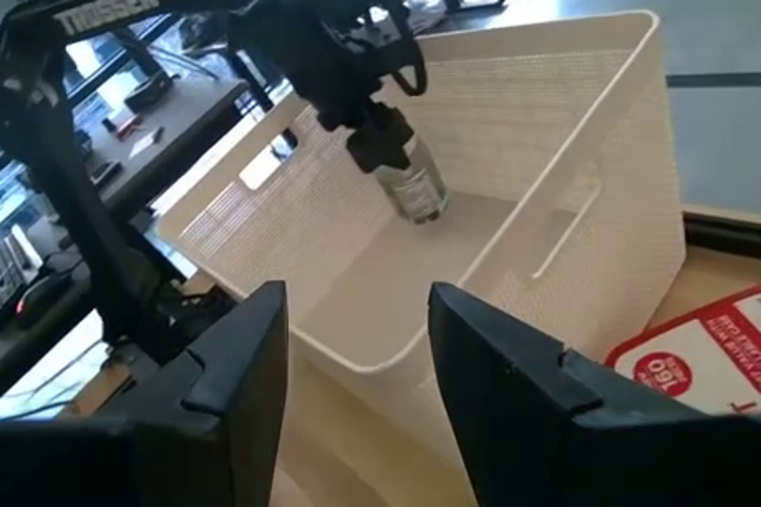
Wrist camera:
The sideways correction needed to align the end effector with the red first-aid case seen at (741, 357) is 22.4 centimetres right.
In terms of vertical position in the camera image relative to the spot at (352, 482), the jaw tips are further up.
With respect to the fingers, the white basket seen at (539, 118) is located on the right.
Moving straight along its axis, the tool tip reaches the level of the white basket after 37.2 centimetres.
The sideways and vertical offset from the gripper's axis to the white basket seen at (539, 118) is 18.3 centimetres right and 3.8 centimetres down.
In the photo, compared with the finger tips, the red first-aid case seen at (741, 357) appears lower.
